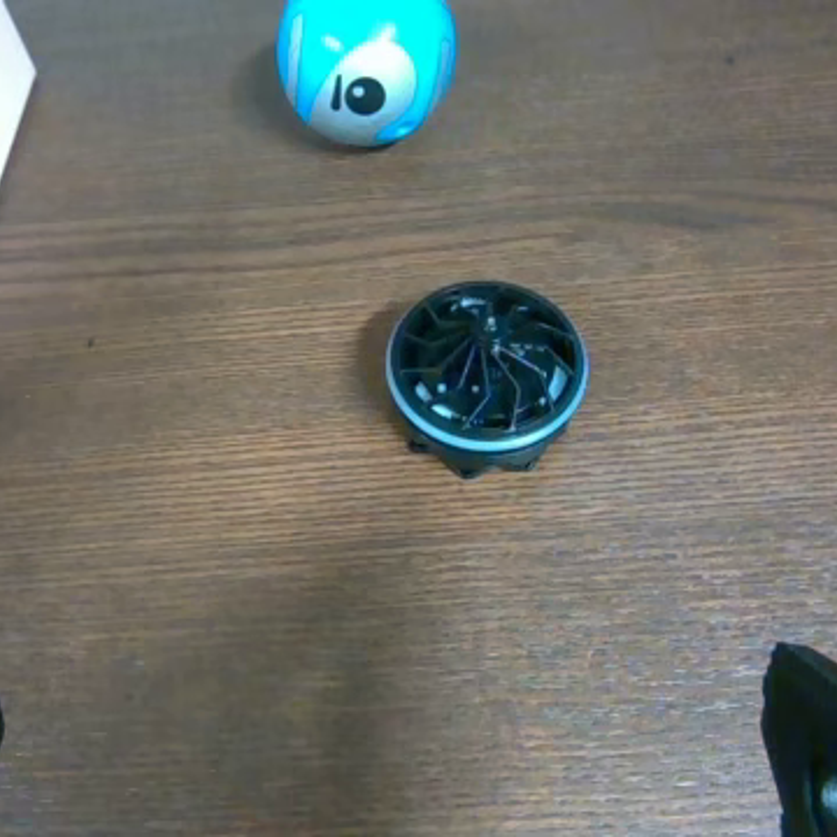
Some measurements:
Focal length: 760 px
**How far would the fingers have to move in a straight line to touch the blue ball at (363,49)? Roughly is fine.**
About 8 in straight-line.

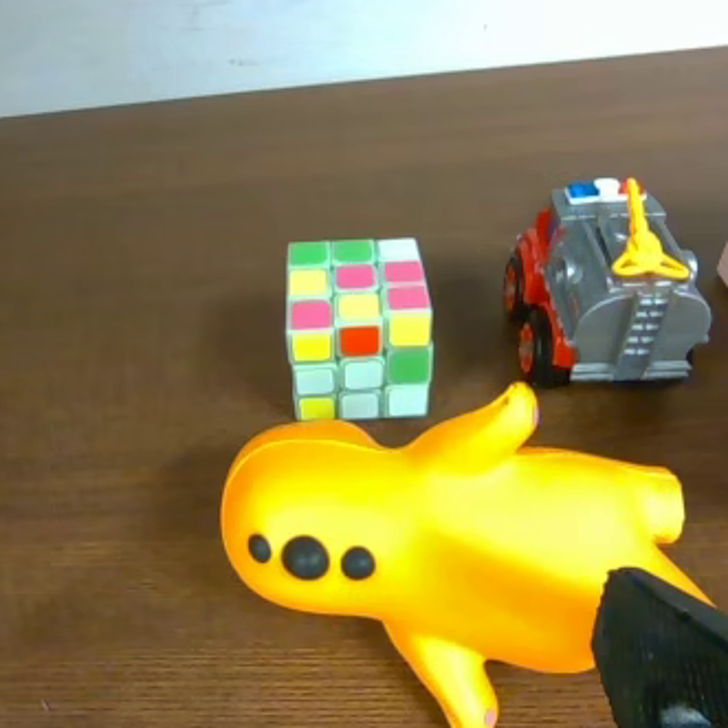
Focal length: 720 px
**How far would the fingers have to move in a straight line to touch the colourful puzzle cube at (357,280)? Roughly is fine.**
About 8 in straight-line.

